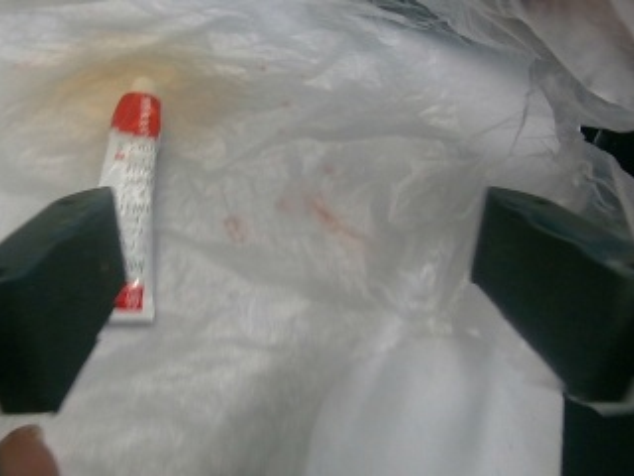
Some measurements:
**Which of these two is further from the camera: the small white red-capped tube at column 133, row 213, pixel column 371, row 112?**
pixel column 371, row 112

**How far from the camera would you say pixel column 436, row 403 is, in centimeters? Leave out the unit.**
16.1

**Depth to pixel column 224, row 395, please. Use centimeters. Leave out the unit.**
14.3

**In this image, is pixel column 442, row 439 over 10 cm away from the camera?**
Yes

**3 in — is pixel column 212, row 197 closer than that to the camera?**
No

